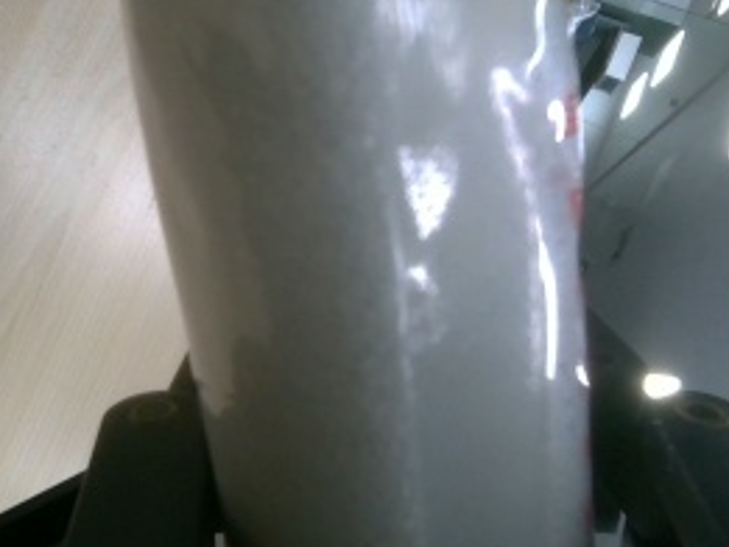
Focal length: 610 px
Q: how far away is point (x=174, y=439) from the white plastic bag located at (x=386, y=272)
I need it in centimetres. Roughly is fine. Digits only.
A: 3
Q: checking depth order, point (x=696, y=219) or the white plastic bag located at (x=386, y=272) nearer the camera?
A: white plastic bag located at (x=386, y=272)
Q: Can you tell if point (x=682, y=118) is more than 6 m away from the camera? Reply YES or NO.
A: NO
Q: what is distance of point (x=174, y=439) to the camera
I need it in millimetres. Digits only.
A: 69
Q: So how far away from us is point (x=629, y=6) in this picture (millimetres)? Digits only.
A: 3170
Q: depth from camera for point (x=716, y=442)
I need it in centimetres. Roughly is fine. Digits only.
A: 7
